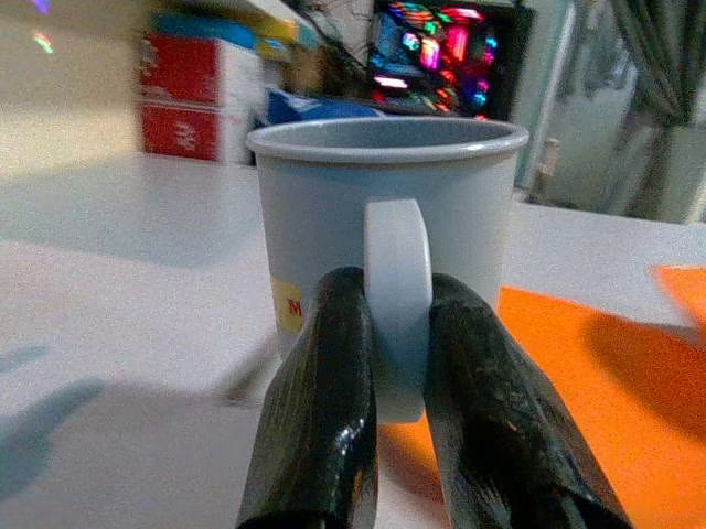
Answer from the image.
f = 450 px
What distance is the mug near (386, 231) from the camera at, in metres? The mug near (386, 231) is at a depth of 0.088 m.
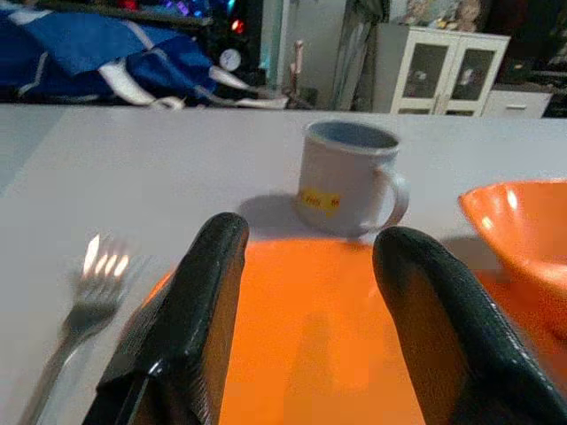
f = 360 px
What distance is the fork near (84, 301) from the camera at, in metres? The fork near (84, 301) is at a depth of 0.207 m.
